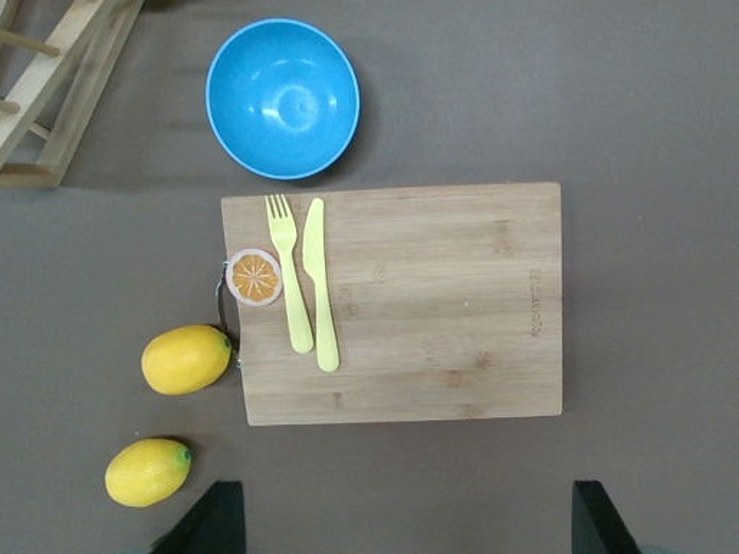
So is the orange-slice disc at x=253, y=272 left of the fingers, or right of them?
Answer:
left
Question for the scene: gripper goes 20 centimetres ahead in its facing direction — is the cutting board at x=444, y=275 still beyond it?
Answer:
yes
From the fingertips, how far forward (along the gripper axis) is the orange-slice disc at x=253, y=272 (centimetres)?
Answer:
roughly 39.0 centimetres
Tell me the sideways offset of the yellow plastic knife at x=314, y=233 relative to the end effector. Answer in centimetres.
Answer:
11.7 centimetres to the left
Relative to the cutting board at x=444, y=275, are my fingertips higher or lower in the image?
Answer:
lower
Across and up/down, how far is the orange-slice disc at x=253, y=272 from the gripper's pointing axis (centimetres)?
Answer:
17.9 centimetres to the left and 3.8 centimetres up
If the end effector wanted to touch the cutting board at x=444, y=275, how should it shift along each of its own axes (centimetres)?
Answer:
1.0 centimetres to the right, 3.5 centimetres up and 39.1 centimetres forward
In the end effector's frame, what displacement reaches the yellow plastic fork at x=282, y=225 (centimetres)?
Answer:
14.7 centimetres to the left, 8.4 centimetres up and 38.2 centimetres forward
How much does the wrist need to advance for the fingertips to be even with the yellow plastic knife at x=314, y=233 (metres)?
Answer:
roughly 0.384 metres
